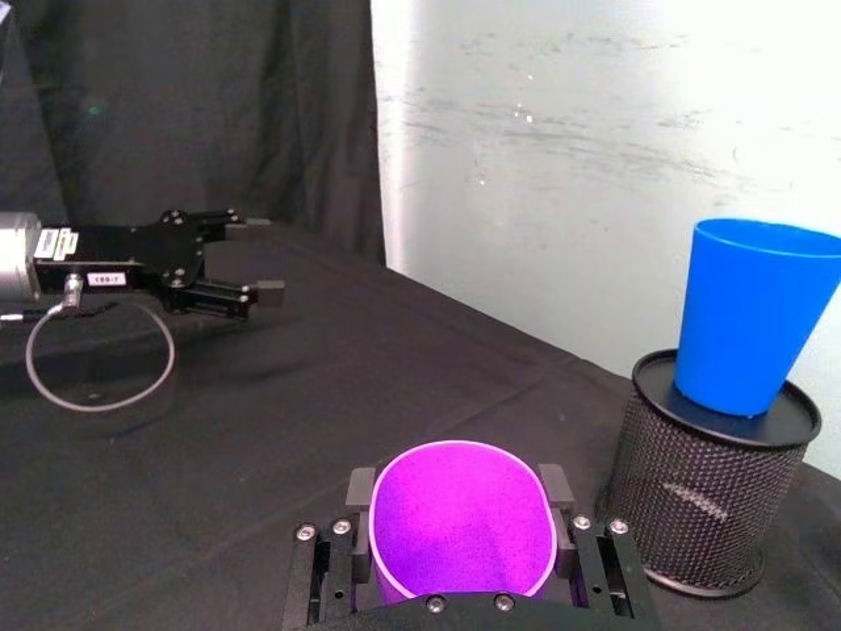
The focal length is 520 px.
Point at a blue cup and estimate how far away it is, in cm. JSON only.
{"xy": [764, 279], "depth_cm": 20.7}
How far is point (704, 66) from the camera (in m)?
0.603
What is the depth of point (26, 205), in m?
0.710
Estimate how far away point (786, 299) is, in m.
0.207
